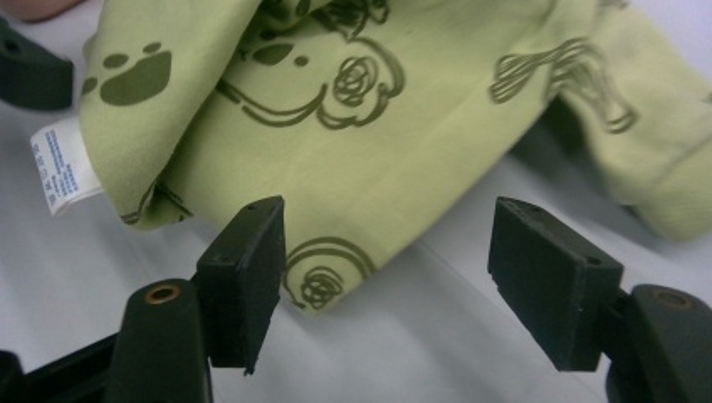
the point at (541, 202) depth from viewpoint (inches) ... 6
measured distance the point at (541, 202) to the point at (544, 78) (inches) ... 2
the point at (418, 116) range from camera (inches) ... 5
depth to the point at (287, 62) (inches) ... 6
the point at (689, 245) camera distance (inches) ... 5
